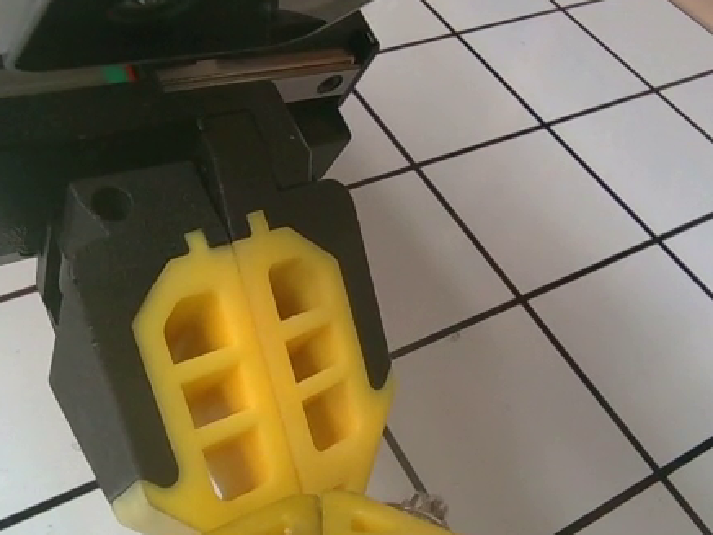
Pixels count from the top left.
depth from camera for point <110, 424>

Around 9.7 centimeters.

Depth-wise, point <594, 421> or point <349, 18>: which comes first?

Point <349, 18>.

I'd like to know how much farther point <482, 221> is than point <116, 137> from where the camera is.

Around 25.8 centimeters.

Identify whichever of point <431, 307> and point <547, 101> lies farther from the camera.

Point <547, 101>.

How far off is point <594, 421> from point <547, 101>?

Around 22.5 centimeters.

